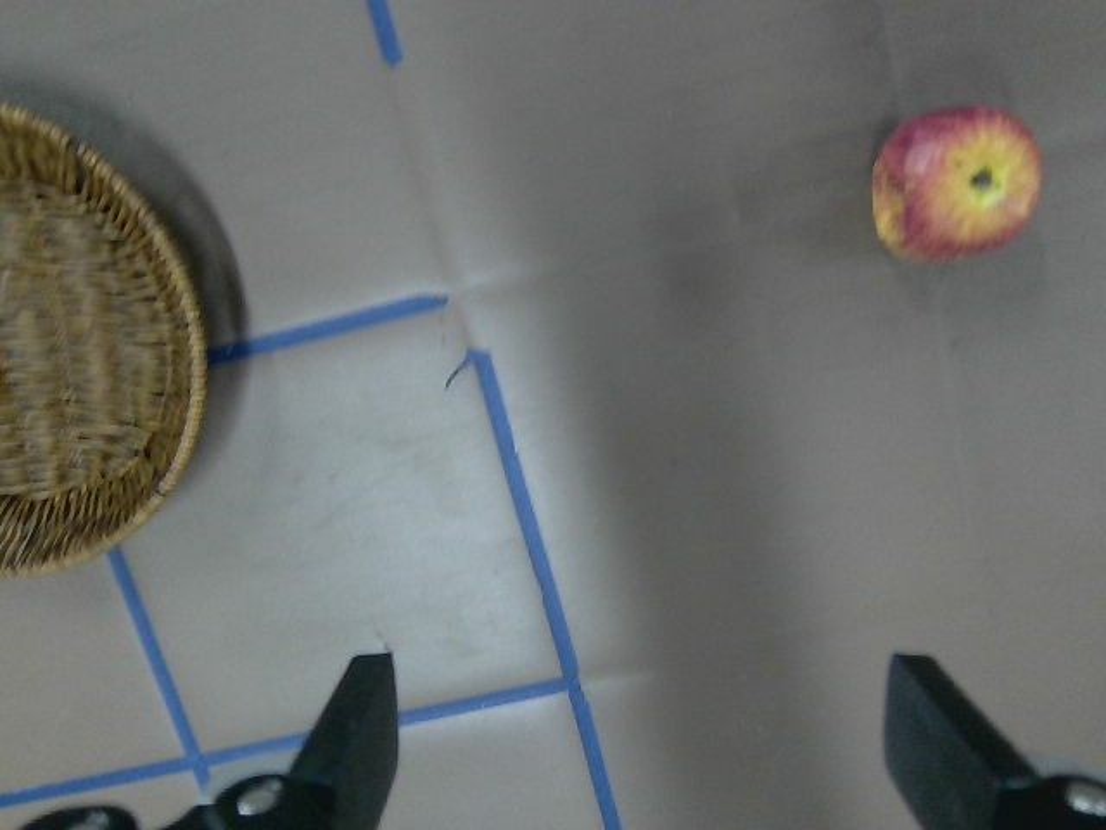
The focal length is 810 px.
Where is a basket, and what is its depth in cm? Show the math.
Location: (101, 332)
Edges: (103, 161), (103, 552)
Size in pixels = 552 - 161 = 391 px
Actual size ≈ 19.5 cm
Distance from the camera = focal length · actual size / size in pixels = 810 · 19.5 / 391 = 40.4 cm
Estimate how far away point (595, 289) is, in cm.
42.0
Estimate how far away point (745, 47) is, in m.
0.39
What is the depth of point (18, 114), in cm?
37.3
